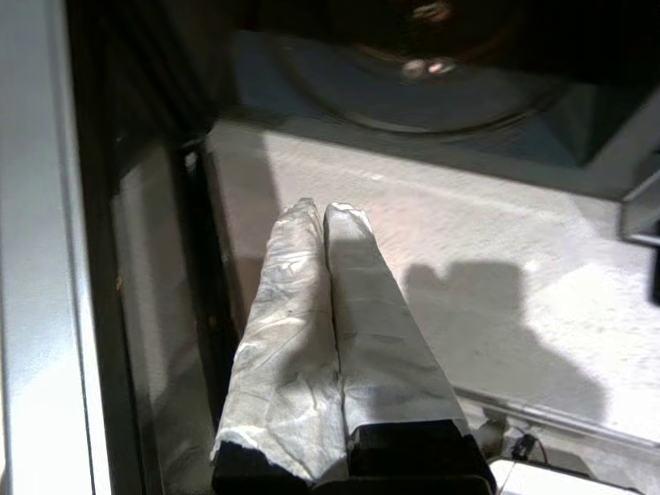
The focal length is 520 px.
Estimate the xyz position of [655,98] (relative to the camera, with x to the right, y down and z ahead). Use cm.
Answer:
(19.9, -9.2, 34.9)

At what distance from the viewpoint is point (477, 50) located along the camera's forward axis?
0.475 meters

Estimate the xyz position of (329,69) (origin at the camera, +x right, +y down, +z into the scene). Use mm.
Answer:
(-2, -162, 483)

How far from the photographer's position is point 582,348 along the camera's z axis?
1.406 ft

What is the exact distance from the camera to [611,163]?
41.9 cm

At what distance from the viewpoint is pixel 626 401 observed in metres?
0.416

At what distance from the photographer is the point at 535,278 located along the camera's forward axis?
0.446 metres

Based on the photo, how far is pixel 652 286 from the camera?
0.437 metres

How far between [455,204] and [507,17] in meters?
0.170

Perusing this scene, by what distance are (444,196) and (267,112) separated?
0.176 m

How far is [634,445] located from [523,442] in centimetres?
7.7

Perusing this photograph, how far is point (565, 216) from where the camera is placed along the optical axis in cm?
45.8

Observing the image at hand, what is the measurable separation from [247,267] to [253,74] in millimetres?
181

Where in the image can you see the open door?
(30, 277)

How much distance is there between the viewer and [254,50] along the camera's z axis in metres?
0.491
